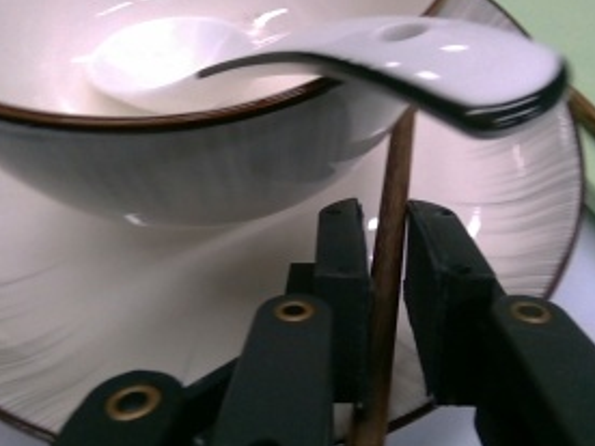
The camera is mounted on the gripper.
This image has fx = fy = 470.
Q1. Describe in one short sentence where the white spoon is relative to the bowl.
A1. The spoon rests in the bowl with its handle sticking out over the rim.

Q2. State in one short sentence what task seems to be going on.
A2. The gripper seems to be picking up or placing a thin brown stick, possibly a chopstick, among the dishes.

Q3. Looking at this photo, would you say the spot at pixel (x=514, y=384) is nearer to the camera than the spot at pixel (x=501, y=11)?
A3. yes

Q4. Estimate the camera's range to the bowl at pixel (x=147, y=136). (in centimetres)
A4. 6.7 centimeters

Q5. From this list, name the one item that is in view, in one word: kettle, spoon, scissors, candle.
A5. Spoon

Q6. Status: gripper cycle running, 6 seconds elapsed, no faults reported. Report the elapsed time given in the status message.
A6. 6 seconds

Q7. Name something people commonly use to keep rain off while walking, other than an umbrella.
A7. A raincoat

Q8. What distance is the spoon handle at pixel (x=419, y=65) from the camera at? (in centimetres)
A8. 5.5 centimeters

